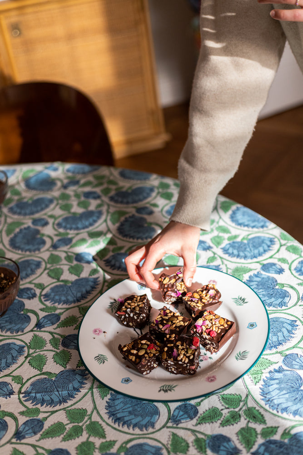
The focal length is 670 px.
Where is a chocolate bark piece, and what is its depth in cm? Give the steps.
Location: (213, 330)
Edge pixels: (191, 326), (234, 334)
Apparent size = √((234 − 191)² + (334 − 326)²) = 44 px
Real size ≈ 5.9 cm
Depth = focal length × real size ÷ apparent size = 670 × 5.9 ÷ 44 = 89.8 cm
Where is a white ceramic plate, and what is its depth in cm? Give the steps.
Location: (161, 380)
Edge pixels: (81, 353), (269, 328)
Apparent size = √((269 − 81)² + (353 − 328)²) = 190 px
Real size ≈ 26.1 cm
Depth = focal length × real size ÷ apparent size = 670 × 26.1 ÷ 190 = 92.0 cm
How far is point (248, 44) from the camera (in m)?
1.063
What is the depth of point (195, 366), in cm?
89.6
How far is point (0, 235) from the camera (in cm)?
127.6
